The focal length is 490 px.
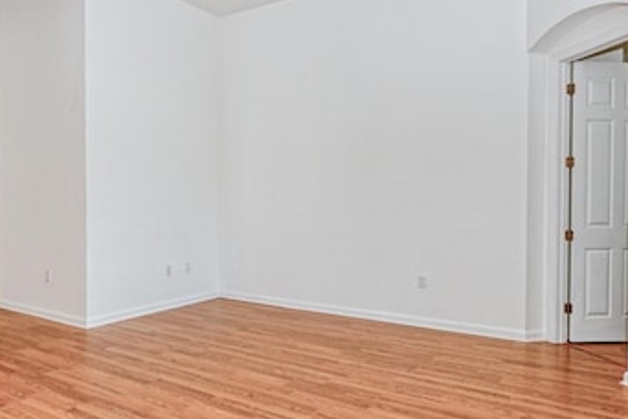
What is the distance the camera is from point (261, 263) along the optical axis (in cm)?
578

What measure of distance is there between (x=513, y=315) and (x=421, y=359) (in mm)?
1079

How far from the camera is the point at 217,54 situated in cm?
609

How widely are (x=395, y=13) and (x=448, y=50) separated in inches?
27.2

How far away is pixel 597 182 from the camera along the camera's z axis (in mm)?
4354

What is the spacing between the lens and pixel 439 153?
4.65 meters

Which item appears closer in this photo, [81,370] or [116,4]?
[81,370]

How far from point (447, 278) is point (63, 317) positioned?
3.74 metres

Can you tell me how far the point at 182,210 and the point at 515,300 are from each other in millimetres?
3609

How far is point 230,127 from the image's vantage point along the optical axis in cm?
601

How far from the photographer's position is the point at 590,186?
4.34 meters

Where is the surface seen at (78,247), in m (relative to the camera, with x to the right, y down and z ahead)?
(-2.28, 0.36, 4.57)

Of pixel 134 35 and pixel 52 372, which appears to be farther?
pixel 134 35

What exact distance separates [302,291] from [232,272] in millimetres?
1042

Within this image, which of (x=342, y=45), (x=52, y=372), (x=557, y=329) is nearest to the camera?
(x=52, y=372)

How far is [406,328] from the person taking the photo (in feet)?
15.4

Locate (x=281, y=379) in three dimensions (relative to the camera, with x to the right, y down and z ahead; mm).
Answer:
(-232, 1170, 3336)

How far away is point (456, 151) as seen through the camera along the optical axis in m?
4.58

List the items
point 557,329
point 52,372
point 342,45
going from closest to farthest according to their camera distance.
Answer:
point 52,372, point 557,329, point 342,45

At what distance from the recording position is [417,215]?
15.7ft

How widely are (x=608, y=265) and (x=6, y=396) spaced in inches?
186

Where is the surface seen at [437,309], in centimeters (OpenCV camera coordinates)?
(116, 95, 467)
